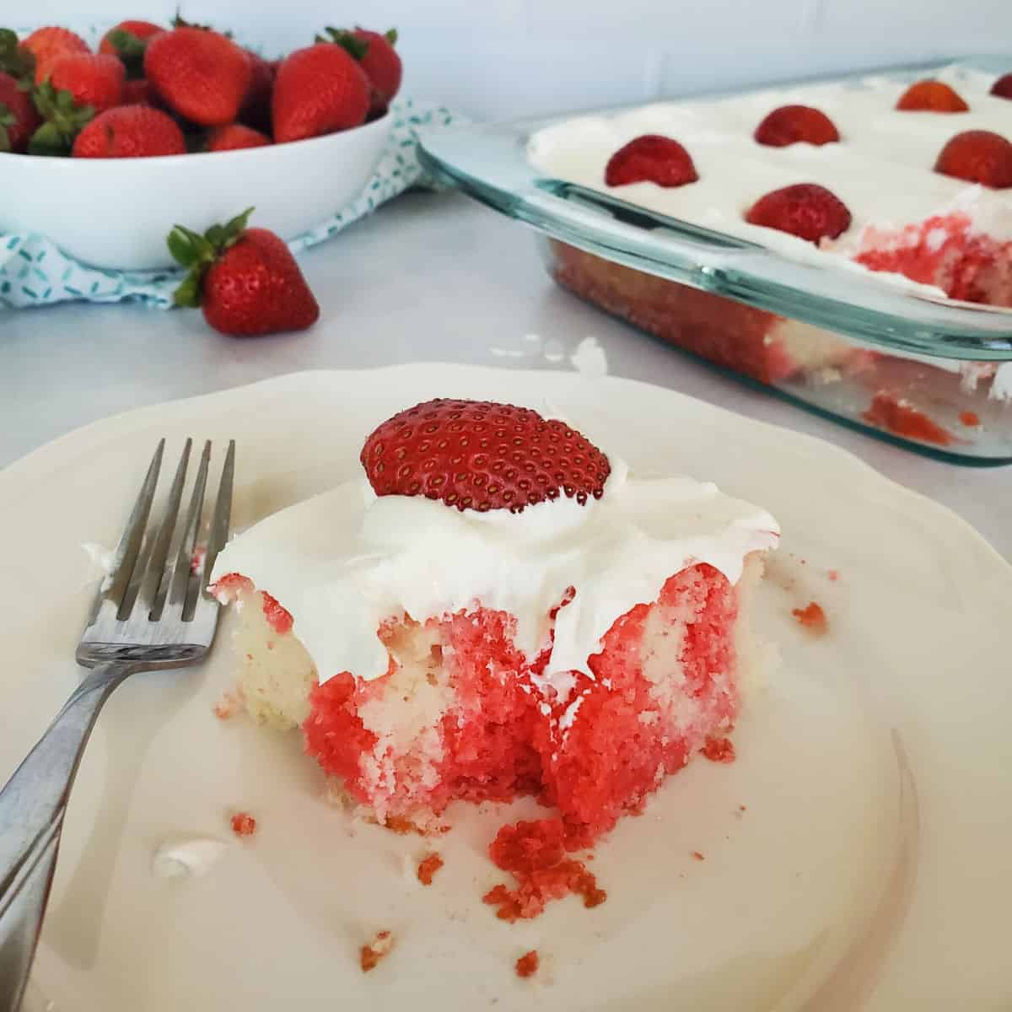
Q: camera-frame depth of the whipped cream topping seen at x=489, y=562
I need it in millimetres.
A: About 249 millimetres.
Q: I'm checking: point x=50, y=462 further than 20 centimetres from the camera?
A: yep
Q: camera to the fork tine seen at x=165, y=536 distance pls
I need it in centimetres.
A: About 29.4 centimetres.
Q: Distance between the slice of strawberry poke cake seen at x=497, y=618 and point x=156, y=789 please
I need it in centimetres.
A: Roughly 6.4 centimetres in a straight line.
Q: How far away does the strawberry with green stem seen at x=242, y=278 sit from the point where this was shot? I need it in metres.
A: The strawberry with green stem seen at x=242, y=278 sits about 0.397 metres away.
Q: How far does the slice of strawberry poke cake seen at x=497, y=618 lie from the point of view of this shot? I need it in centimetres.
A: Its depth is about 25.5 centimetres.
